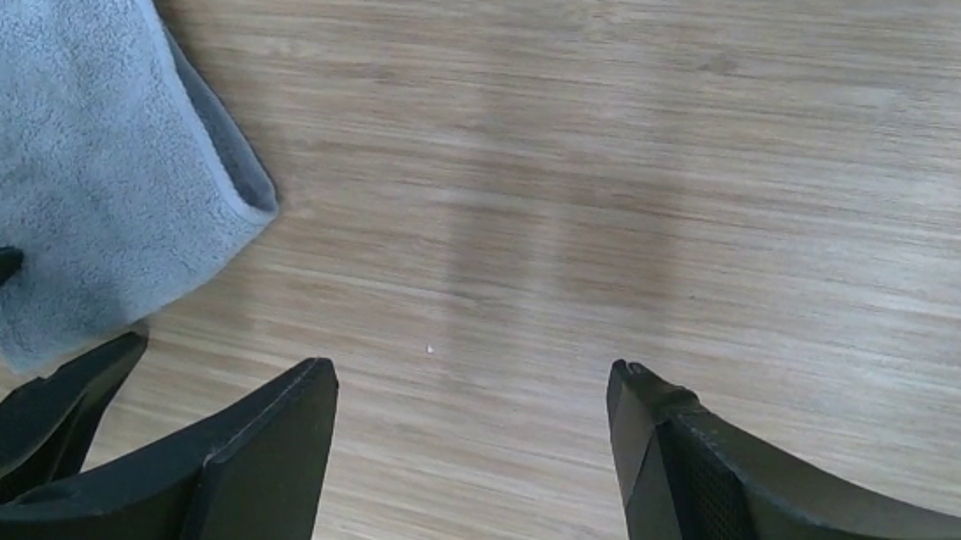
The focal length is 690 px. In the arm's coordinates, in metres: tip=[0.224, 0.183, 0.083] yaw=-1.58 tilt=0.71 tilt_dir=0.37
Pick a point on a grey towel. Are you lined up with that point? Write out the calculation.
Grey towel: at (67, 177)
Where the gripper would land if lowered straight down: (540, 306)
Error right in the picture ~ -0.163 m
Error up in the picture ~ 0.037 m
Picture right, in the arm's axes = (cos(yaw), sin(yaw)) = (cos(-1.58), sin(-1.58)) = (-0.009, -1.000)
Picture up, in the arm's axes = (-sin(yaw), cos(yaw)) = (1.000, -0.009)
Move = error right * picture right + error up * picture up = -0.163 * (-0.009, -1.000) + 0.037 * (1.000, -0.009) = (0.038, 0.163) m
Target = tip + move = (0.224, 0.183) + (0.038, 0.163) = (0.262, 0.346) m
Length of the move = sqrt(0.038**2 + 0.163**2) = 0.167 m
Lined up (within 0.02 m)? 0.167 >= 0.02, so no
